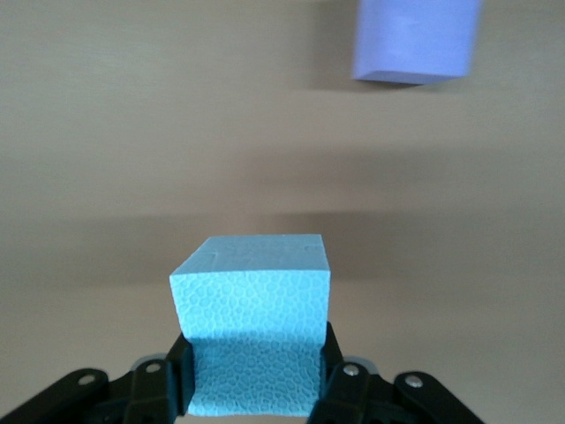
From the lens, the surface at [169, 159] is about 28.3 centimeters away.
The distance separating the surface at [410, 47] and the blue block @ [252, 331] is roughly 19.3 centimeters.
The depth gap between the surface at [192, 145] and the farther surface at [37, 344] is 4.5 centimeters.
